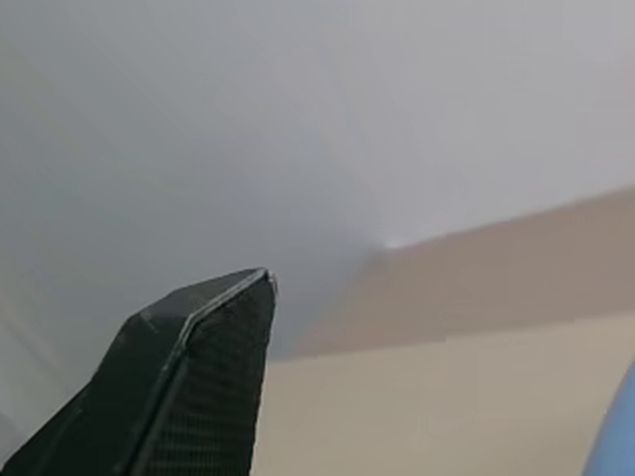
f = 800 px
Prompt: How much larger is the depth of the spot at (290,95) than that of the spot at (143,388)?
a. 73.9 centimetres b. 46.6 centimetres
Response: a

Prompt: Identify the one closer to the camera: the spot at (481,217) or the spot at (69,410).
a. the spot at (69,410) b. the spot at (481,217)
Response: a

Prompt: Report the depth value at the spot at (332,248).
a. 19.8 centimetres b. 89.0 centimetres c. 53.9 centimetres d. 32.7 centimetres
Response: b

